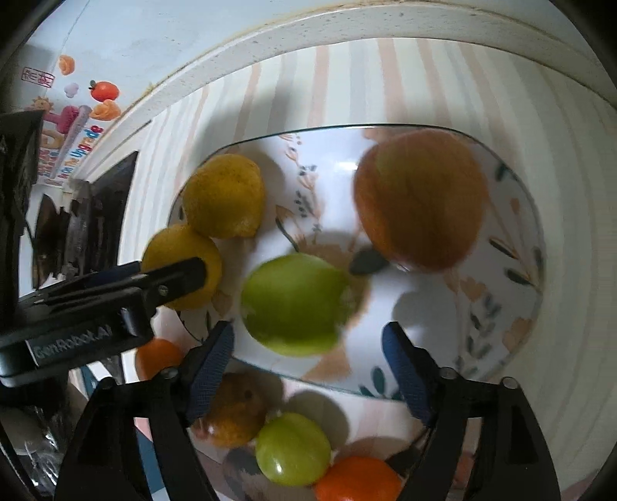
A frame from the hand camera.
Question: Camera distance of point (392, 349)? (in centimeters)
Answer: 9.7

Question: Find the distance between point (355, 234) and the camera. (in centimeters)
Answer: 14.6

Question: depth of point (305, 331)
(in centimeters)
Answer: 10.3

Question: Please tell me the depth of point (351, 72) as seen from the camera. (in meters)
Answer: 0.158

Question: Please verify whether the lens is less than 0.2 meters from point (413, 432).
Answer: Yes

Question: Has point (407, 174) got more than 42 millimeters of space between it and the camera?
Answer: Yes

